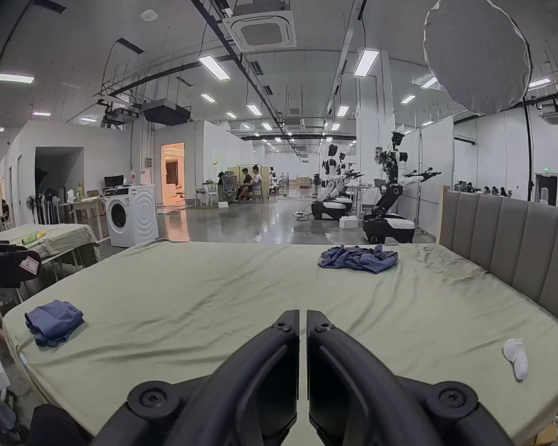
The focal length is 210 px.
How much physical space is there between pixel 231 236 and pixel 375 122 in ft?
17.577

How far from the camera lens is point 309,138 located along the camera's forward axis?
7.724 metres

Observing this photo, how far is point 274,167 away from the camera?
7851 mm

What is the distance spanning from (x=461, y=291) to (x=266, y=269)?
0.782 metres

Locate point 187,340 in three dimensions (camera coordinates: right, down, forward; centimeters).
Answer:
(-22.9, 28.2, 43.4)

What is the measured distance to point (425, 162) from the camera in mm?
2771

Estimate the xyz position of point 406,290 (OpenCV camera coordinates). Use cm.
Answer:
(44.0, 23.8, 62.0)

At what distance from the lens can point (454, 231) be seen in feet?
3.004

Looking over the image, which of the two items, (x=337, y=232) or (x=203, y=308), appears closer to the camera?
(x=203, y=308)

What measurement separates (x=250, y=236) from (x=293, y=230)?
0.728m

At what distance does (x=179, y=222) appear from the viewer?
459.5 cm

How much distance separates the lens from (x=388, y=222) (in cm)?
245.4

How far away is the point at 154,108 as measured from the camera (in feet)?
17.709

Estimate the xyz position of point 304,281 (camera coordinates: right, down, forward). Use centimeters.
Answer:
(9.1, 21.7, 75.4)

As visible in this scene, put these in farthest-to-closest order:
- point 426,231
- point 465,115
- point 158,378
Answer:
1. point 465,115
2. point 426,231
3. point 158,378

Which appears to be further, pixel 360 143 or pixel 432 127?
pixel 360 143

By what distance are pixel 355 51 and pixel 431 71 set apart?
6132mm

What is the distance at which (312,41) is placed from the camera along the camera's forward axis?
484.6 cm

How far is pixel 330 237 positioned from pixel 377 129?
446.9cm

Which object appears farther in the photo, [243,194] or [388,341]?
[243,194]

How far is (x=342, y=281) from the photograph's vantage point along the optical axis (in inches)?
28.93

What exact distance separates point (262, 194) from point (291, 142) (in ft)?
7.760

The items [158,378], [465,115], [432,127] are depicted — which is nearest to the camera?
[158,378]
